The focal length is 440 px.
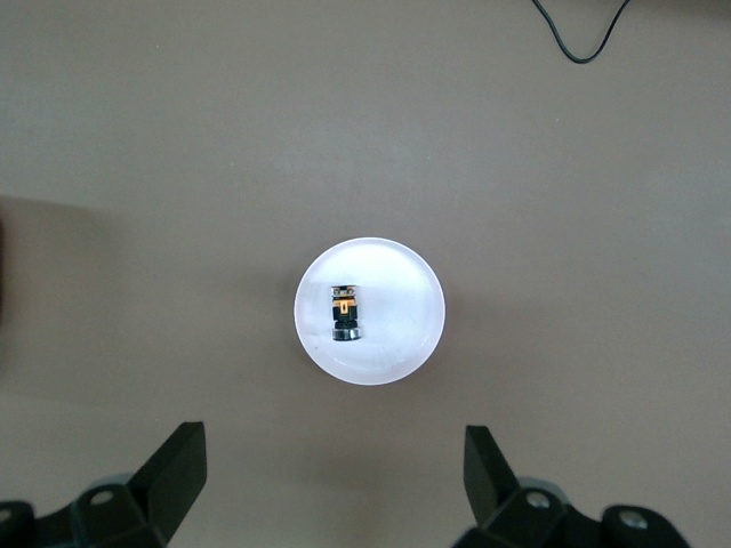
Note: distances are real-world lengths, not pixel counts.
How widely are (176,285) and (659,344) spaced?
2.030 feet

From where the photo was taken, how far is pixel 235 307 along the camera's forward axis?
1.839 ft

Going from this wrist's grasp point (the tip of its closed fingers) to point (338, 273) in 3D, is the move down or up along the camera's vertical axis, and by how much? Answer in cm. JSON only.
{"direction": "up", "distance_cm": 6.3}

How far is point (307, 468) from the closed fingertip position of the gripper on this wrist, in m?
0.471

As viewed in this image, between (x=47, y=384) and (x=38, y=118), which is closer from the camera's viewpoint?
(x=38, y=118)

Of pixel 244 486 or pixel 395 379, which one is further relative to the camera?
pixel 244 486

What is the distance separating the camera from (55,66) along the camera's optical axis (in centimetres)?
52.5

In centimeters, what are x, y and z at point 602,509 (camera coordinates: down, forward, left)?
(31.4, 58.7, -31.4)

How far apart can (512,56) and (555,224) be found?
0.206 meters

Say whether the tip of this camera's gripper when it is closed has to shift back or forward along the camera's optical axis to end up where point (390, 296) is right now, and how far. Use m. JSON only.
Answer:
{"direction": "forward", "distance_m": 0.389}

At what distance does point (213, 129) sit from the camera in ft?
1.747

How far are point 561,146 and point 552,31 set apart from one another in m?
0.133

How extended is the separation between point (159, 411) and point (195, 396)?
0.178ft

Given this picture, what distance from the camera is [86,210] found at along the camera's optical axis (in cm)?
54.7

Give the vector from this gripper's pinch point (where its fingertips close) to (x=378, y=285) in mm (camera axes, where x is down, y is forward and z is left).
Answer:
(-47, 387, -24)

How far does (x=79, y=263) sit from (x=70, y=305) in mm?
57

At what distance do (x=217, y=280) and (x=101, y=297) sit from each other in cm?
15.3

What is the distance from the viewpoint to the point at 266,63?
0.522 meters

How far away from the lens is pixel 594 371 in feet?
1.851

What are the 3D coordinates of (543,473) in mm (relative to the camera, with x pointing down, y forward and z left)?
(262, 582, -232)

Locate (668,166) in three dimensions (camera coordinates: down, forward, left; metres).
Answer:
(-0.133, 0.531, -0.364)

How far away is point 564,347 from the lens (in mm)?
561

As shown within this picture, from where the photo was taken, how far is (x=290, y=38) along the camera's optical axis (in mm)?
518

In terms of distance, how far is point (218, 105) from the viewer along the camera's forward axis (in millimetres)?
528
